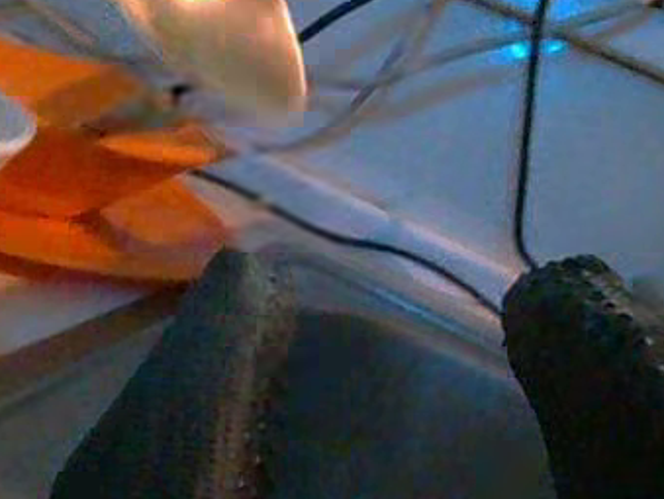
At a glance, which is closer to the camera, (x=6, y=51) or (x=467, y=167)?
(x=6, y=51)

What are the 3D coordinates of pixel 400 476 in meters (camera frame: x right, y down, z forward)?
(0.043, 0.142, 0.498)

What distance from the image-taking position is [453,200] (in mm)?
577

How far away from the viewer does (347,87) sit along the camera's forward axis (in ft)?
1.898

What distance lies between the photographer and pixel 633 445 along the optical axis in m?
0.071

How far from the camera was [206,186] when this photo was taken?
56.7 centimetres

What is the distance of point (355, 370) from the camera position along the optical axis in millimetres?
481

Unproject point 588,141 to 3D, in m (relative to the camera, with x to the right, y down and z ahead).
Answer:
(0.180, -0.076, 0.541)

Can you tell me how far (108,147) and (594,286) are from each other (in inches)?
10.93

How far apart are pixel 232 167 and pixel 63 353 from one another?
1.085 feet

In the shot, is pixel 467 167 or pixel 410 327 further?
pixel 467 167

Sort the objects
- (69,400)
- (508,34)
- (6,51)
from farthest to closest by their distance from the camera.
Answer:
(508,34), (6,51), (69,400)

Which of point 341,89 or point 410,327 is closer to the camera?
point 410,327

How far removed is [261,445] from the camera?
0.236 ft

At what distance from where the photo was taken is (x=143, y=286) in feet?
1.199

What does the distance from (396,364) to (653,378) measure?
421 millimetres

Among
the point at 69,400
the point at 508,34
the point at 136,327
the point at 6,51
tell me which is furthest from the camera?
the point at 508,34

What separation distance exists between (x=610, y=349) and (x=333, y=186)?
20.50 inches

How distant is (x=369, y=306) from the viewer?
493 millimetres

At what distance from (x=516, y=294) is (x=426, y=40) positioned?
0.479 m

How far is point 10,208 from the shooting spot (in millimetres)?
364

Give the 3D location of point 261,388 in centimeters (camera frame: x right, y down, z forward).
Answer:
(-0.7, 1.3, 7.6)

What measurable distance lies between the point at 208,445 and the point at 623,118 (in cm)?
52.3
